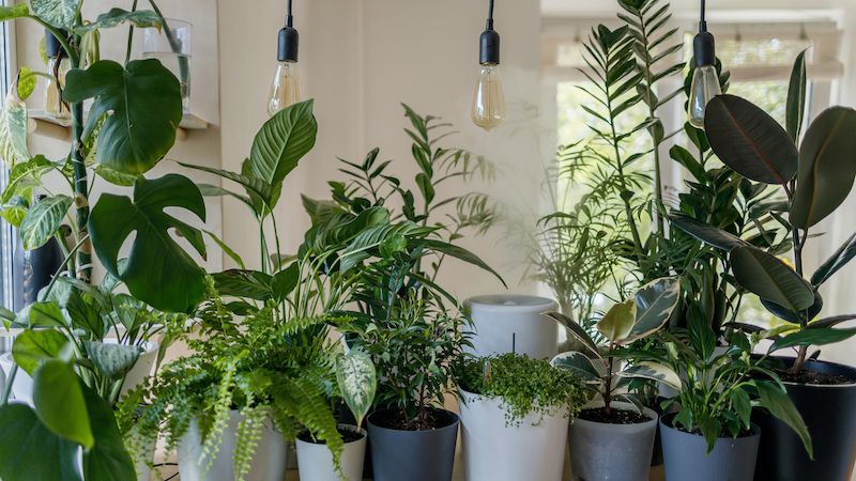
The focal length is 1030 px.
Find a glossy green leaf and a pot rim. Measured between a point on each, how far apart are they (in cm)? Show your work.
Glossy green leaf: pixel (152, 242), depth ≈ 157.7 cm
Pot rim: pixel (673, 415), depth ≈ 178.4 cm
Offset across the image ≈ 90.3 cm
Depth offset = 178.4 − 157.7 = 20.7 cm
Distance = √(offset across the image² + depth offset²) = √(90.3² + 20.7²) = 92.6 cm
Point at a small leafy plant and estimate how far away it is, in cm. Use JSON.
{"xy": [718, 385], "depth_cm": 169.9}
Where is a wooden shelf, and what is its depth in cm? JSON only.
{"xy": [63, 126], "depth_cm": 229.8}
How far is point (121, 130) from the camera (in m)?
1.575
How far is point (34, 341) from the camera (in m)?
1.484
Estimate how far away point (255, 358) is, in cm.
164.2
